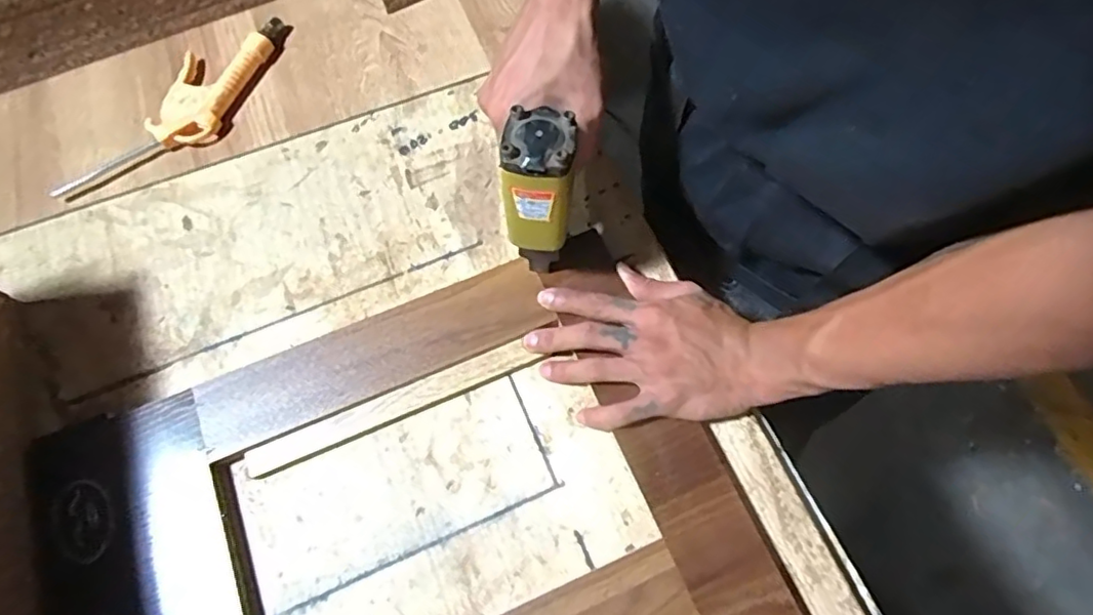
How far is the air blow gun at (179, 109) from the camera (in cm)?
55.5
